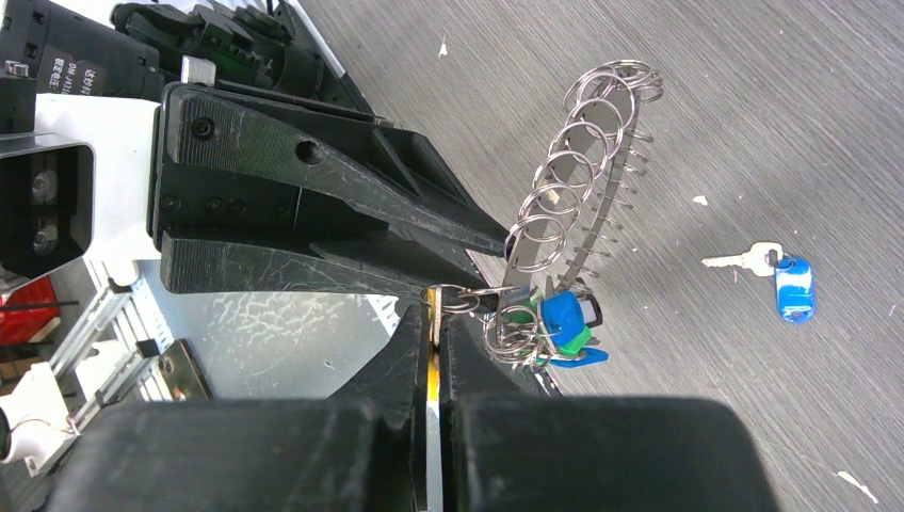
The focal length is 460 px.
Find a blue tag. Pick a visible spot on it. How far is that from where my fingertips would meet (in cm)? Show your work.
Where the fingertips would meet: at (437, 317), depth ≈ 14.9 cm
Blue tag: at (795, 285), depth ≈ 33.7 cm
Ahead = object depth - fingertip depth = 33.7 - 14.9 = 18.8 cm
Right of the fingertips ≈ 26.1 cm
Down from the fingertips ≈ -0.1 cm
Total distance = √(ahead² + right² + down²) = √(18.8² + 26.1² + (-0.1)²) = 32.2 cm
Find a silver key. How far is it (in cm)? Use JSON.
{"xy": [755, 260], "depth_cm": 35.0}
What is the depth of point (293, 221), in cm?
18.3
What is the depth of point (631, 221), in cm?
39.0
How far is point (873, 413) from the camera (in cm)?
32.4
